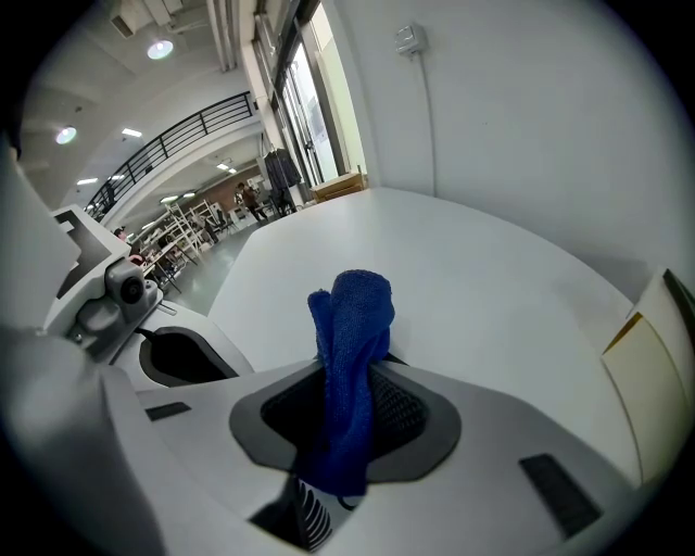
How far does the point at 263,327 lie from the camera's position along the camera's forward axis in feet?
0.591

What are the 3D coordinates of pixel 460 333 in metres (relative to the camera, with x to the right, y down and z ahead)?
(0.097, 0.048, 0.122)

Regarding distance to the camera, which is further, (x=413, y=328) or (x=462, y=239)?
(x=462, y=239)

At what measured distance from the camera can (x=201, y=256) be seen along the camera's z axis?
3529 millimetres

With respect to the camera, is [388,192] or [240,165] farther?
[240,165]

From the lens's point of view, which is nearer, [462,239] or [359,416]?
[359,416]

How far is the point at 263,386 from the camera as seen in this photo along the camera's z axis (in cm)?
6.3

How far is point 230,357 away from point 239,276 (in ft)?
0.862

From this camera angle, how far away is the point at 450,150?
0.344m

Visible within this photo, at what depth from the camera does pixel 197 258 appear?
352.7 cm

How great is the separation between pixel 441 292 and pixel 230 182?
214.76 inches

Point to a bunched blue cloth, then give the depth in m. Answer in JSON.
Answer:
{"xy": [353, 325], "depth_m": 0.098}

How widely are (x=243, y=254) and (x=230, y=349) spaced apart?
1.258 feet

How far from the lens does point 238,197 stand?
3.651 m

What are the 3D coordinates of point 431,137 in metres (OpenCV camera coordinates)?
(0.246, -0.417, 0.367)

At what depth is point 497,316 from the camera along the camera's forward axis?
121mm

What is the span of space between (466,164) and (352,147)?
50.05 inches

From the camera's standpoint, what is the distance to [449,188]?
1.359 ft
